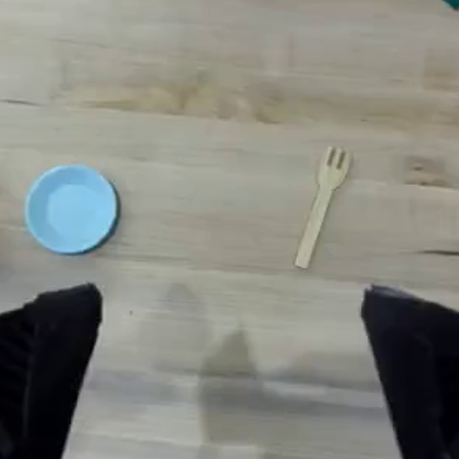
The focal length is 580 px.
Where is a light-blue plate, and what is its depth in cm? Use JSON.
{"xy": [73, 205], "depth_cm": 50.0}
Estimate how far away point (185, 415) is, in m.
0.47
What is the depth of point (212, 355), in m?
0.48
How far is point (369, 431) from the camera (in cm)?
46.5
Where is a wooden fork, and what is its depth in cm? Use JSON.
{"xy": [336, 164], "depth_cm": 50.3}
